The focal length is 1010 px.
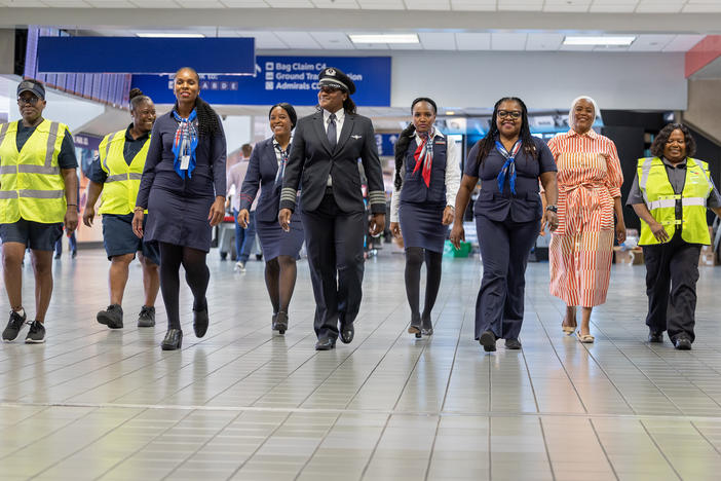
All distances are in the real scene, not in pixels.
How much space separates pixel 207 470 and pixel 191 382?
1703 mm

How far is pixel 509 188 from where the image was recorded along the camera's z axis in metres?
6.07

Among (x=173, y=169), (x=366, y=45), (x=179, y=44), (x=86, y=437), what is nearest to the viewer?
(x=86, y=437)

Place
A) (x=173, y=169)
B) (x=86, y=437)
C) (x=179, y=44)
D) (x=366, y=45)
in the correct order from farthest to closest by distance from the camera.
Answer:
(x=366, y=45), (x=179, y=44), (x=173, y=169), (x=86, y=437)

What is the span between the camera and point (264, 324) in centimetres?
775

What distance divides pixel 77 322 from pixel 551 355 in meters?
3.64

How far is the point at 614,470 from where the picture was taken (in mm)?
3201

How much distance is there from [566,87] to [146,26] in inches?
340

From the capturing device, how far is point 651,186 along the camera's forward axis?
6770mm

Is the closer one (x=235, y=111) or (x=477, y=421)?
(x=477, y=421)

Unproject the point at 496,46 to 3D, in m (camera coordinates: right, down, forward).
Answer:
(2.54, -3.61, 18.75)

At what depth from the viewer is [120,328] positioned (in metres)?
7.23

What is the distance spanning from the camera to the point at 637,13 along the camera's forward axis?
536 inches

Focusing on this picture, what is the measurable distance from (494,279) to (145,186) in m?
2.16

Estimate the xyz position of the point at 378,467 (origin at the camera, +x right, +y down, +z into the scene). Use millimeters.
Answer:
(58, 725, 3219)

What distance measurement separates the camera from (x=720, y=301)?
10.6 m

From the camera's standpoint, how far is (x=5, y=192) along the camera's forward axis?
628 centimetres

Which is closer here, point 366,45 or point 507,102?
point 507,102

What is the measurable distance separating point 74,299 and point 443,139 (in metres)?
4.39

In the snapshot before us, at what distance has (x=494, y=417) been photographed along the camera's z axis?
4051mm

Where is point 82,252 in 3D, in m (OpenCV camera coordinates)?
(-6.19, 0.26, 22.41)

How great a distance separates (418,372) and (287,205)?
1.38m

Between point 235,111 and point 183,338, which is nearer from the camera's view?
point 183,338
